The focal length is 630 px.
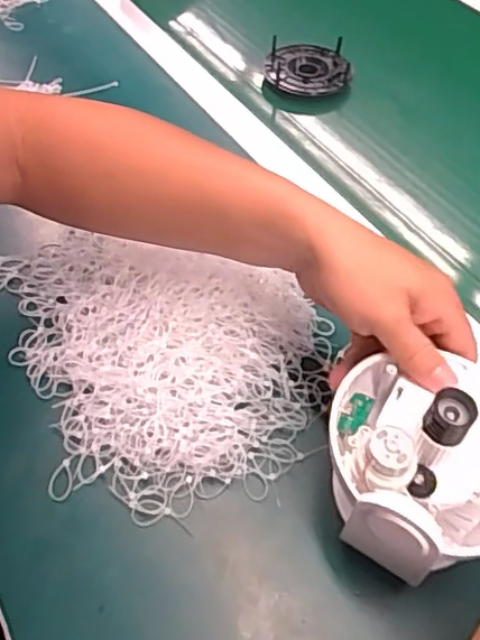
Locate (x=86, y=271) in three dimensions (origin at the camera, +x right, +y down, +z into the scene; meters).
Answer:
(-0.124, -0.041, 0.510)

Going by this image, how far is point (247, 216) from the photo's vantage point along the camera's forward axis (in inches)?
15.85

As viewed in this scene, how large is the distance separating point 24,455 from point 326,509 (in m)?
0.20

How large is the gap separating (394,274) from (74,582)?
0.26m

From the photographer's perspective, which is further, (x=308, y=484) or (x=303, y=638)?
(x=308, y=484)

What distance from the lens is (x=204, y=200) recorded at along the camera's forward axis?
40.6 cm

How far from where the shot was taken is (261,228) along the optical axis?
403 millimetres

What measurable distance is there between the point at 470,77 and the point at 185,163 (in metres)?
0.53

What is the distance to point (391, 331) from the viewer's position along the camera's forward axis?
0.38m

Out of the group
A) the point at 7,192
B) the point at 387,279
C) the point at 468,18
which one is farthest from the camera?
the point at 468,18

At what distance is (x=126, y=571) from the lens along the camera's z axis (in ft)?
1.33

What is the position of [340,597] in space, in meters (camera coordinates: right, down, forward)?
(0.058, 0.158, 0.406)

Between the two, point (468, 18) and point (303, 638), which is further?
point (468, 18)

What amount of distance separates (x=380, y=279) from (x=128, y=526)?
218 mm

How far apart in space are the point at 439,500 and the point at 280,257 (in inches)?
6.47

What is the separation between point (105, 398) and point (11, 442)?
0.07 metres

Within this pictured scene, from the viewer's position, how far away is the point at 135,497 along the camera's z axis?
0.43 m

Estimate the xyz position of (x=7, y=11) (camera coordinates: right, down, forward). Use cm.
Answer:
(-29.6, -39.0, 74.4)

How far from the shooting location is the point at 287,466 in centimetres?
44.3

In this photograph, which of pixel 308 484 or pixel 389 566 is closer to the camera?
pixel 389 566

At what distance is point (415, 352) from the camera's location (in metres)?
0.39

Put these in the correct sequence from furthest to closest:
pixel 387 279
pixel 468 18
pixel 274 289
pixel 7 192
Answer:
pixel 468 18 > pixel 274 289 > pixel 7 192 > pixel 387 279

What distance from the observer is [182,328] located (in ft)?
1.53
